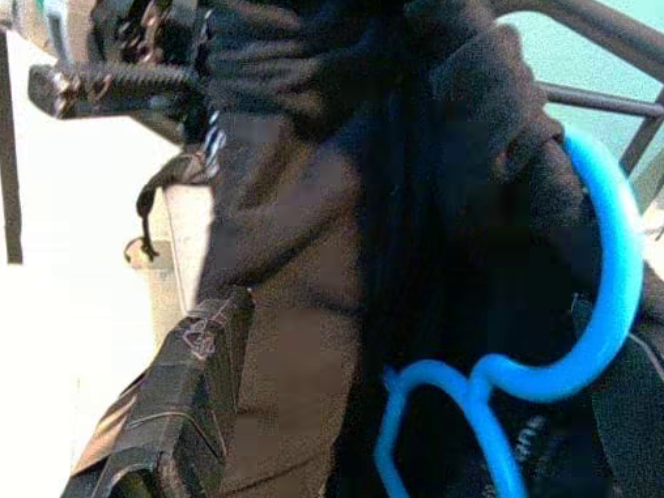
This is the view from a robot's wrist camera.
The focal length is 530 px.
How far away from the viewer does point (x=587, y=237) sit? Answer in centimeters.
8.3 cm
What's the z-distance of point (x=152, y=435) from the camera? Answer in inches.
2.7 in
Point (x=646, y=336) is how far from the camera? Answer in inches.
3.1 in
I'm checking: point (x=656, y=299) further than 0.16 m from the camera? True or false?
False
